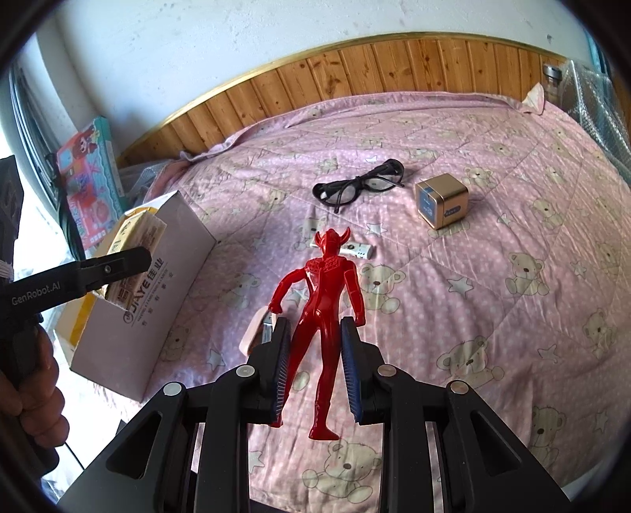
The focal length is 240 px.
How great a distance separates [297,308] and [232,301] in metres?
0.097

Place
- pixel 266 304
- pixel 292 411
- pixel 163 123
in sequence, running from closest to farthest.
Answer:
pixel 292 411
pixel 266 304
pixel 163 123

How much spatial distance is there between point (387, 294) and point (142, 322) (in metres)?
0.317

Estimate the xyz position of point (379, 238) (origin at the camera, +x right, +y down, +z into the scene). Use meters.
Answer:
(0.082, -0.028, 0.293)

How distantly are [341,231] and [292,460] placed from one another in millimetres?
273

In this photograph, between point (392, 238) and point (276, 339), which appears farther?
point (392, 238)

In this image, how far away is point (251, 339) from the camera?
234 millimetres

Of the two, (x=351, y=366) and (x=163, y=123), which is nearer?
(x=351, y=366)

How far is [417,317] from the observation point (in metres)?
0.214

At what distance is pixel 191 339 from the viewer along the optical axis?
0.942 ft

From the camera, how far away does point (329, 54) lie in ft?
1.578

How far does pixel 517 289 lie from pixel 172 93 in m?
1.025

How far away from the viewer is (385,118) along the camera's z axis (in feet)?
1.751

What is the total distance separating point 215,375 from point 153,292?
5.92 inches

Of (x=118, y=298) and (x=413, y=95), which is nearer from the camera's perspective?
(x=118, y=298)

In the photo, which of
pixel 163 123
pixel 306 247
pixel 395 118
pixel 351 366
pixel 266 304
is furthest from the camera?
pixel 163 123

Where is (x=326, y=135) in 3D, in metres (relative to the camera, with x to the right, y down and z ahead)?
(0.034, -0.321, 0.562)

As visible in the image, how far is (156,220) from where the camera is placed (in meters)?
0.158

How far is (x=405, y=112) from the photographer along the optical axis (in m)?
0.530

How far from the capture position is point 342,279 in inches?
5.04

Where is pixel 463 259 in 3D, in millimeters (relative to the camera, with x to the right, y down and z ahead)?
(167, -1, 234)

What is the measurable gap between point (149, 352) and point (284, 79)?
2.400 feet

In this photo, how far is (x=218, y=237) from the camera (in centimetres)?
41.9
